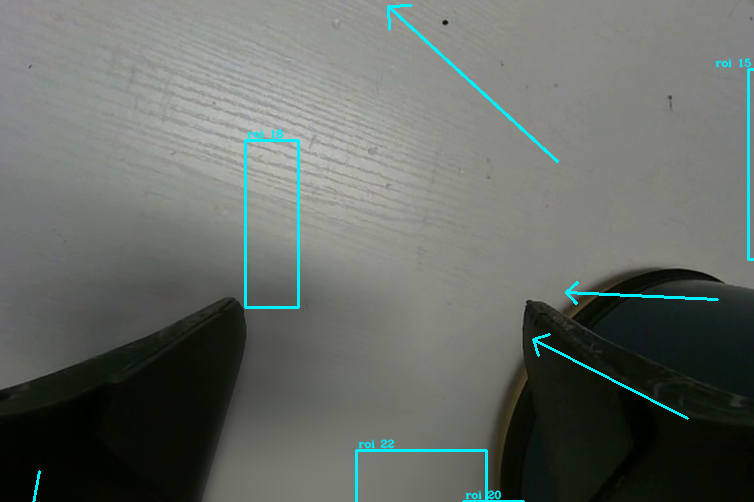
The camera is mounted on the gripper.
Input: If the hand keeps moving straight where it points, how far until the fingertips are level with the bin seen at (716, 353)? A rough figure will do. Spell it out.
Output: Three centimetres.
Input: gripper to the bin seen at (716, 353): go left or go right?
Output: Right.
